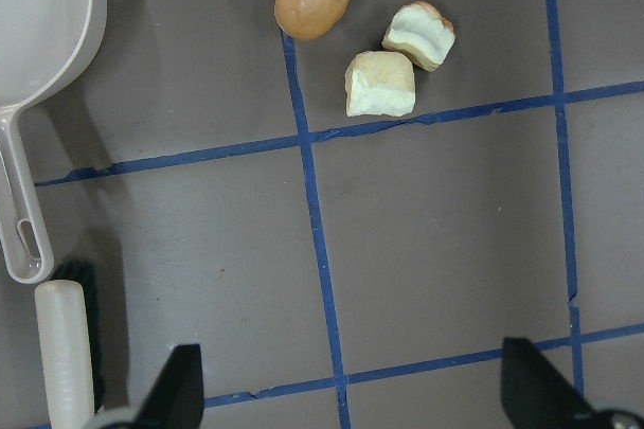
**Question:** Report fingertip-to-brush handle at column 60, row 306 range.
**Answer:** about 326 millimetres

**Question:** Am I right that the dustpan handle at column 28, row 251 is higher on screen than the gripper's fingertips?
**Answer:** yes

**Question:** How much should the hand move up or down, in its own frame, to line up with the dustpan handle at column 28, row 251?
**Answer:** 22 millimetres down

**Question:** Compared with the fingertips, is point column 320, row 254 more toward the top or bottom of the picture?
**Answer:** top

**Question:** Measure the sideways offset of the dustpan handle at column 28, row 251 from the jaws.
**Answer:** 224 millimetres left

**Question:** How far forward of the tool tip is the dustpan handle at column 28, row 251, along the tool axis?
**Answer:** about 204 millimetres

